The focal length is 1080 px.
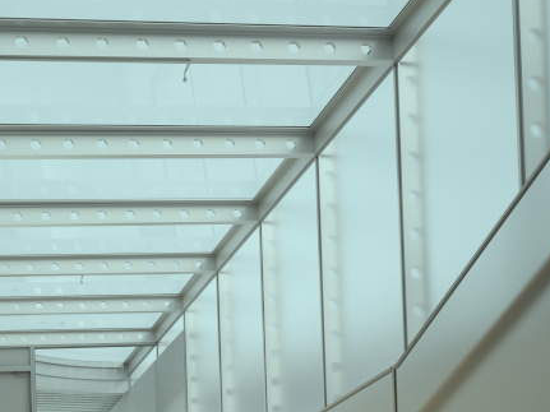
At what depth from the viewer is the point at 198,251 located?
46.4ft

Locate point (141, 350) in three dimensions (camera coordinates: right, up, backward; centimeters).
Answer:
(-202, -205, -1714)

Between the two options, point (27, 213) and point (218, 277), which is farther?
point (218, 277)

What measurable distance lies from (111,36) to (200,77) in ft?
3.73

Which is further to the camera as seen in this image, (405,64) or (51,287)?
(51,287)

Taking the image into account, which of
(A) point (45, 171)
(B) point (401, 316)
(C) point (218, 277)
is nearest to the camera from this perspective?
(B) point (401, 316)

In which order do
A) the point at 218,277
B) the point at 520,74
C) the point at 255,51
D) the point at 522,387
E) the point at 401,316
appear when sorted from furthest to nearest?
1. the point at 218,277
2. the point at 255,51
3. the point at 401,316
4. the point at 520,74
5. the point at 522,387

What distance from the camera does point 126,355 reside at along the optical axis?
17.0 meters

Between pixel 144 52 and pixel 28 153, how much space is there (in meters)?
1.81

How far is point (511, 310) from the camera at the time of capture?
14.4 feet

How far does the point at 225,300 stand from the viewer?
45.3 ft

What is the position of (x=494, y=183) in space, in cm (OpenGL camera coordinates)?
(144, 11, -795)

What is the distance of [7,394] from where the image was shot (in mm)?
16246

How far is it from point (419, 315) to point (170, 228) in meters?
5.10

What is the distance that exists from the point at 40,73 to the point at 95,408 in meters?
8.07

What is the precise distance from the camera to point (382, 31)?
9700 millimetres

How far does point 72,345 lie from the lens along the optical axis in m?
16.8

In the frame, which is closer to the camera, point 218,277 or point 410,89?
point 410,89

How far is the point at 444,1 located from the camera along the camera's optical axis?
8.99 m

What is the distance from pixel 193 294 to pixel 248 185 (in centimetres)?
325

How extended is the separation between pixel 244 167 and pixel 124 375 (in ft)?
19.8

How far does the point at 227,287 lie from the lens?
13748 mm

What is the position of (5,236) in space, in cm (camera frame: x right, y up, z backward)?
(-302, -27, -1279)
